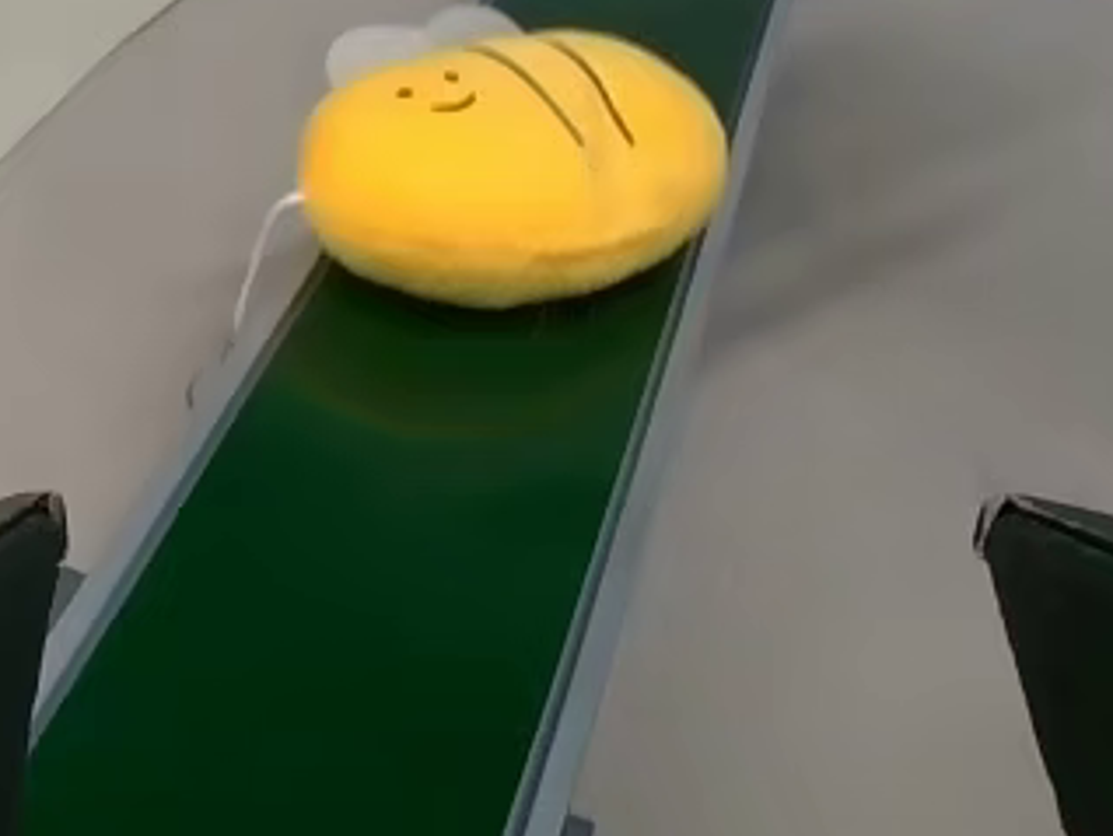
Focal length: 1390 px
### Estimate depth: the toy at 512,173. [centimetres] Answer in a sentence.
The depth of the toy at 512,173 is 28.8 cm.

